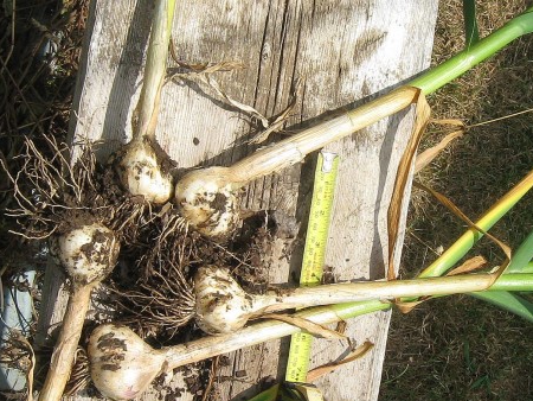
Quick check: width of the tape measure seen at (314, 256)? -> 1.6 centimetres
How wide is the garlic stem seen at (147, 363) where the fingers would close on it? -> 1.5 centimetres
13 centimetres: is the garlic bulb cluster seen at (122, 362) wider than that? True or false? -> False
